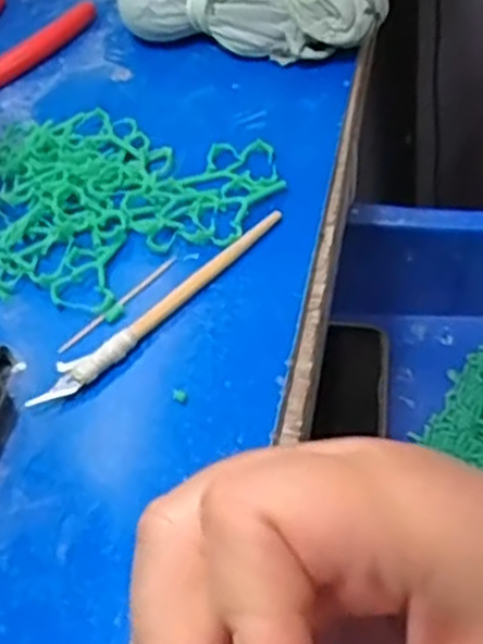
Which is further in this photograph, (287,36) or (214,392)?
(287,36)

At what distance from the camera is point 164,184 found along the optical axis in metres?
0.35

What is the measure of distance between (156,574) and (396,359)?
1.025ft

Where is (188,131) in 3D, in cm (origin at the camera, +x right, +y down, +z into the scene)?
(-2.5, -8.9, 37.6)

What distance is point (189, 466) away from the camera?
0.27 meters

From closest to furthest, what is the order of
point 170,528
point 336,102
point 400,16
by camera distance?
point 170,528 → point 336,102 → point 400,16

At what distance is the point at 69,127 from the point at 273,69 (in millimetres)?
105

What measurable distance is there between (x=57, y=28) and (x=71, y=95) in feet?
0.18

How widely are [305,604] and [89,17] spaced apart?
385 millimetres

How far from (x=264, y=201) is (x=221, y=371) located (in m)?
0.08

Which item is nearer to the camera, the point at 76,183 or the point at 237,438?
the point at 237,438

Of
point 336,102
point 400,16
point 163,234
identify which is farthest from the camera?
point 400,16

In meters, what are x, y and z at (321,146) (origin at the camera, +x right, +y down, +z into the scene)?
(0.036, -0.078, 0.360)

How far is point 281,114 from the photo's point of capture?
377 mm

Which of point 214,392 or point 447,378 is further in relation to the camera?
point 447,378

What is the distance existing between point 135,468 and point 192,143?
0.16m

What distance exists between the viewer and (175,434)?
283 mm

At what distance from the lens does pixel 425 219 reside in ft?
1.34

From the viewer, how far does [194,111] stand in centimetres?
38.8

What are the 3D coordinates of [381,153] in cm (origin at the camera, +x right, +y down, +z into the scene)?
(17.5, -21.0, 101.4)

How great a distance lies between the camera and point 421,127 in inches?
39.58

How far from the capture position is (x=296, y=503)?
0.15 m

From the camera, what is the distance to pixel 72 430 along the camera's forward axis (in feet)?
0.96
